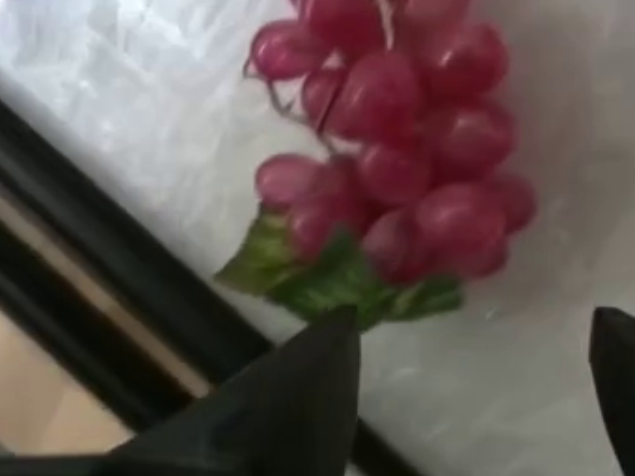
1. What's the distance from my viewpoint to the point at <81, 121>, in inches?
The point at <81, 121> sits about 9.6 inches away.
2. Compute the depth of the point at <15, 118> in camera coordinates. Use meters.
The camera is 0.258 meters from the point at <15, 118>.
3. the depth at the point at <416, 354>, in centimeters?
Around 20.7 centimeters.
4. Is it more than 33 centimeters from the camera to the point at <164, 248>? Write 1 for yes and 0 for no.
0
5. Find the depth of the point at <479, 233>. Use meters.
The camera is 0.141 meters from the point at <479, 233>.
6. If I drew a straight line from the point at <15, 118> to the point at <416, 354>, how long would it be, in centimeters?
Just about 18.2 centimeters.
